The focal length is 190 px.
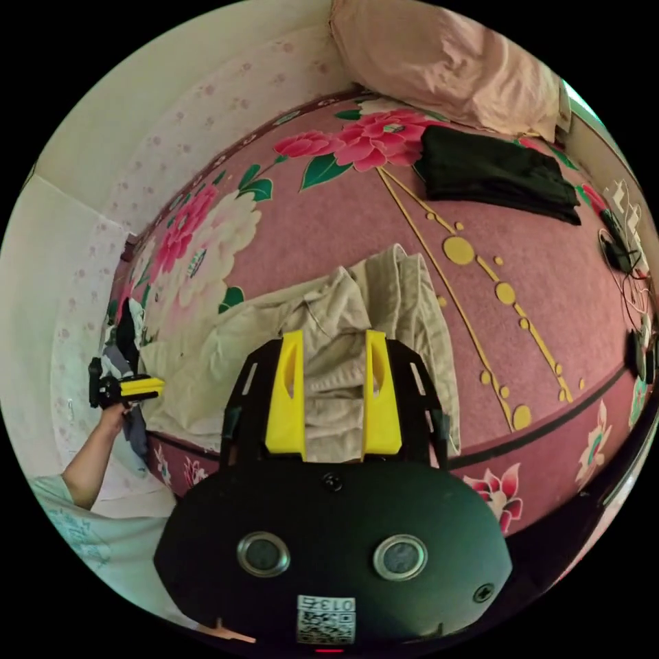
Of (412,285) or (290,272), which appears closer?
(412,285)

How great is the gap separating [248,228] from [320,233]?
0.257 metres

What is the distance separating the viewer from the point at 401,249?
11.43 inches

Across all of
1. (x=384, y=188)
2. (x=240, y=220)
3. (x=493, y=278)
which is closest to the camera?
(x=493, y=278)

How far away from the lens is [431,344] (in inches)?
9.84

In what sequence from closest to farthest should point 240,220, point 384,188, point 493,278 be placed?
point 493,278
point 384,188
point 240,220

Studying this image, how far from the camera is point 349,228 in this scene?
0.366 metres

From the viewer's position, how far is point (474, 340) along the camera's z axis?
24.1 centimetres

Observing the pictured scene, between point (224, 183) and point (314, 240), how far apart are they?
80.6 centimetres

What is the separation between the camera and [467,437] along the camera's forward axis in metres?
0.216

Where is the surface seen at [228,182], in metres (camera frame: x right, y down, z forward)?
(-0.501, -0.749, 0.689)

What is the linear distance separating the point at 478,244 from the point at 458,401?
0.272 m

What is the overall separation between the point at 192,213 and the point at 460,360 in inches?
50.22

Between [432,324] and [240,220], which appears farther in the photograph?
[240,220]

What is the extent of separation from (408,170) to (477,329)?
412 mm

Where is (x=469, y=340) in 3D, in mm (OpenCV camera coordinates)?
(207, 8, 244)

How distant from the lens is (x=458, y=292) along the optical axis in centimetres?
26.4

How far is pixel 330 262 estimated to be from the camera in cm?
36.1

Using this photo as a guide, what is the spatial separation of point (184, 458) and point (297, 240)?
68.7cm

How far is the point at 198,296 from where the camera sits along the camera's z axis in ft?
1.641

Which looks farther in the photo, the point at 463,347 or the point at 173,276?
the point at 173,276

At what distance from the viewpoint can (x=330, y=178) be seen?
1.404ft

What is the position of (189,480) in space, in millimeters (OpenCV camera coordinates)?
(-427, 438, 389)
